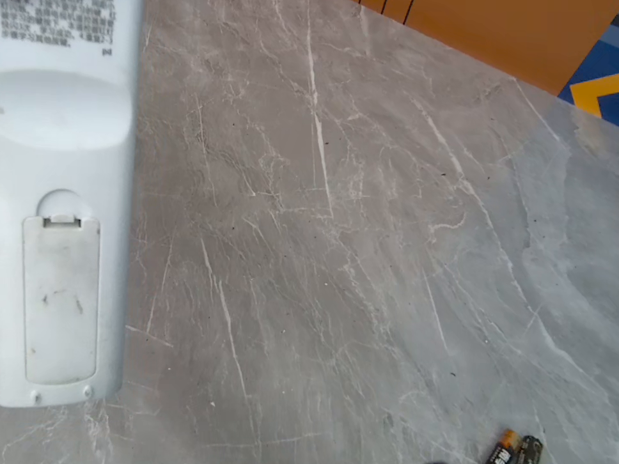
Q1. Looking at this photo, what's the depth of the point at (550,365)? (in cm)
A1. 34.3 cm

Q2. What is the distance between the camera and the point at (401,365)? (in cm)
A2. 31.6 cm

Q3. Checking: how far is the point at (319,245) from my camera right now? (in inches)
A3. 14.3 in

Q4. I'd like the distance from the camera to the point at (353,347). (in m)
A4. 0.316 m

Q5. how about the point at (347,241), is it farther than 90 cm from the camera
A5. no

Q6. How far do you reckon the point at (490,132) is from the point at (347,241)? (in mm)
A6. 220 mm

